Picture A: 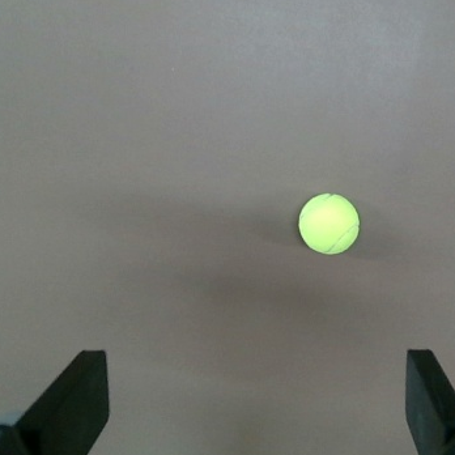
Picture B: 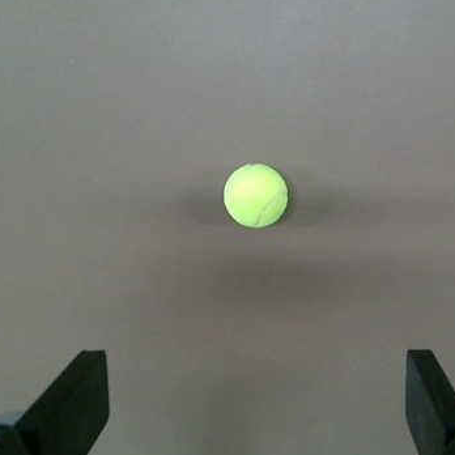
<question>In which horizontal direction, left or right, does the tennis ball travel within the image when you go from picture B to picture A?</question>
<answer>right</answer>
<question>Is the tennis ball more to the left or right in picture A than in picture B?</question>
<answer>right</answer>
